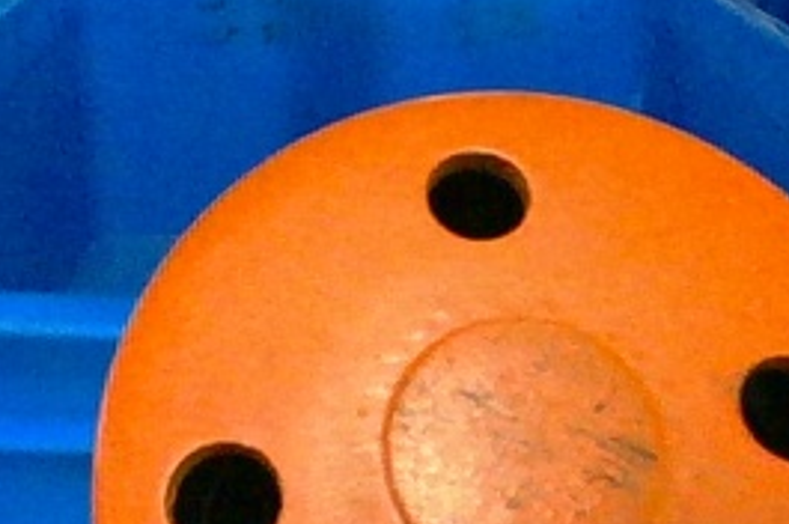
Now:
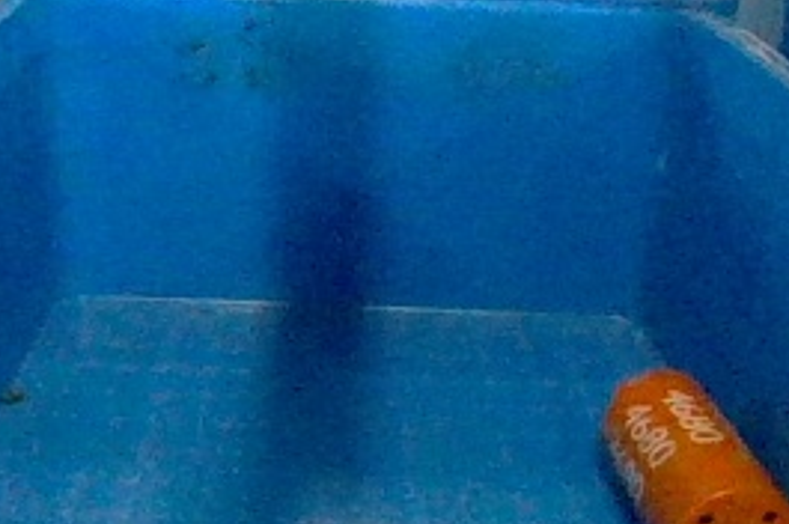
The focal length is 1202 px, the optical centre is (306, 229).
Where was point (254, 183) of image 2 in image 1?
[271, 129]
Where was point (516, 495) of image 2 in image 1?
hidden
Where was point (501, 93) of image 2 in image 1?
[494, 43]
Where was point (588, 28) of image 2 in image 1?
out of view
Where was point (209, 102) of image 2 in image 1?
[230, 56]
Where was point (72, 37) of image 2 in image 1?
out of view
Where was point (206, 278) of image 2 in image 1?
hidden
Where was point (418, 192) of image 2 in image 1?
hidden
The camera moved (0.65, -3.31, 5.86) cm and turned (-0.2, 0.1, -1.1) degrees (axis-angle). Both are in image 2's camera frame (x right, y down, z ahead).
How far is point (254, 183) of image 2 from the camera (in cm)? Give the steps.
Same point in image 1: (271, 129)
Lens distortion: small
With the camera's turn undone = (271, 129) rotated by (0.2, -0.1, 1.1) degrees = (271, 124)
Shift in y = 124 - 183 = -59 px
Pixels from centre = 124 - 229 = -105 px
Depth = (focal length · move down - pixels from centre · move ahead) / shift = (1202 · (-3.31) - (-105) · 5.86) / (-59) = (-3978.62 - (-615.3)) / (-59) = -3363.32 / (-59) = 57.0 cm
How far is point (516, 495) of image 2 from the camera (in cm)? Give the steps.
Same point in image 1: hidden, so can't triangulate
Depth by eye ≈ 46.8 cm
